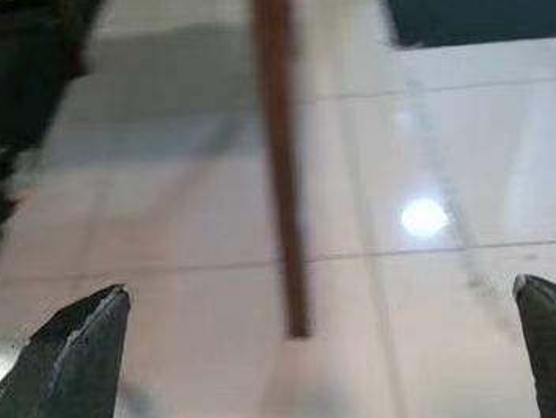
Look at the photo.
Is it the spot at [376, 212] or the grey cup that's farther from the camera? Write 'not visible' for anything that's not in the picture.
not visible

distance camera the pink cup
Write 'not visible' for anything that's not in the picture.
not visible

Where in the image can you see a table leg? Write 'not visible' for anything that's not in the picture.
[278, 129]

